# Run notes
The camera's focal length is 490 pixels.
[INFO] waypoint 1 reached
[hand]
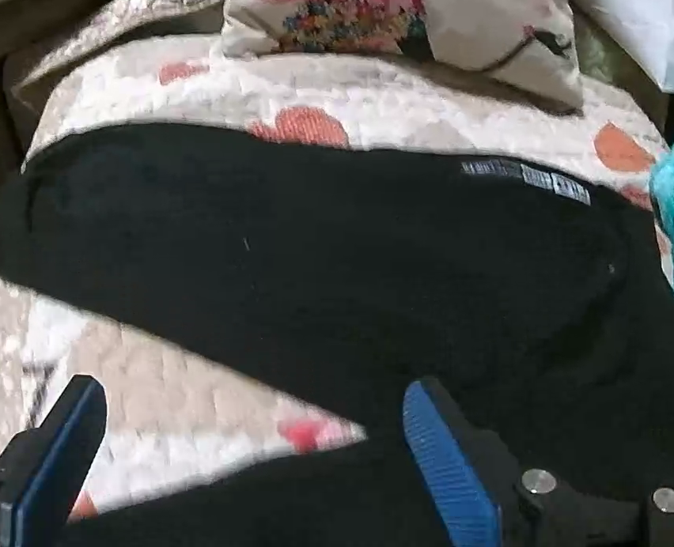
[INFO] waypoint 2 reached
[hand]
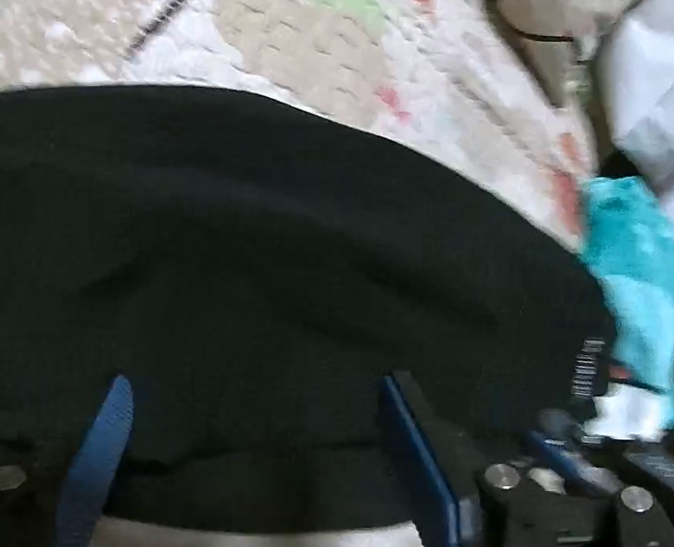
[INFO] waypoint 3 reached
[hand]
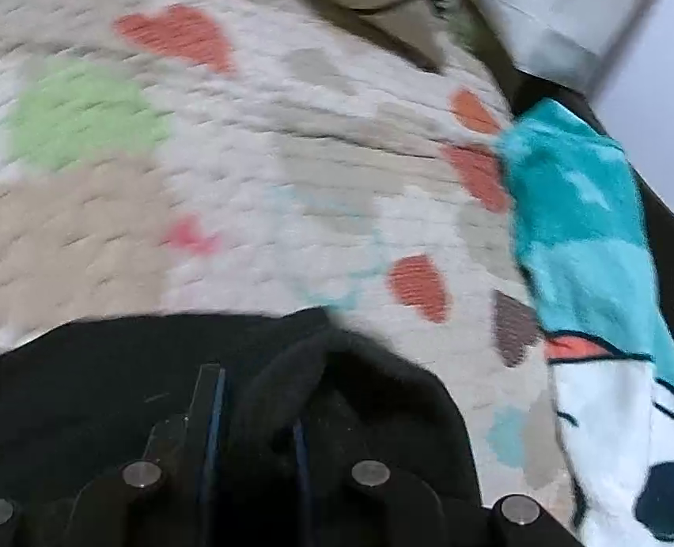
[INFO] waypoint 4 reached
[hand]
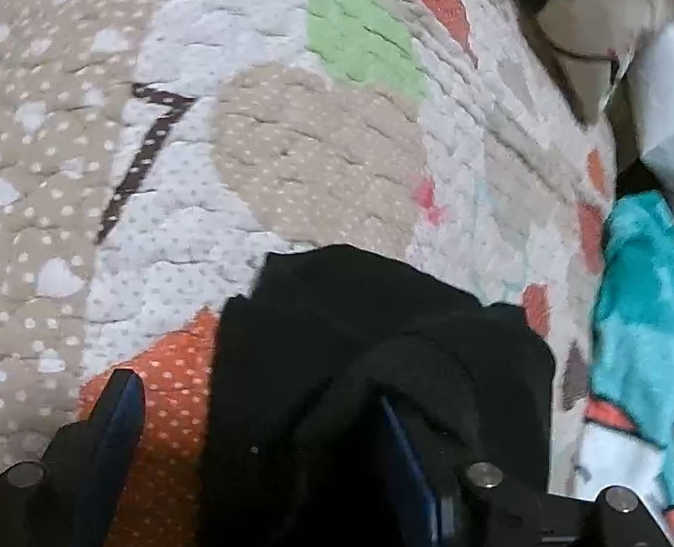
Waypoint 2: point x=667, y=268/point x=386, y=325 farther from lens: point x=667, y=268
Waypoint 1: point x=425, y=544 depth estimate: 20.0 cm
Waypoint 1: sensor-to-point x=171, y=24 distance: 42.4 cm
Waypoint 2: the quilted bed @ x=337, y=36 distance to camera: 27.3 cm
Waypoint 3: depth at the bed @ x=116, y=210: 22.6 cm
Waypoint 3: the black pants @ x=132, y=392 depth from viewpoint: 18.0 cm
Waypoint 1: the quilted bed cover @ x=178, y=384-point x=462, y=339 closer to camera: the quilted bed cover @ x=178, y=384
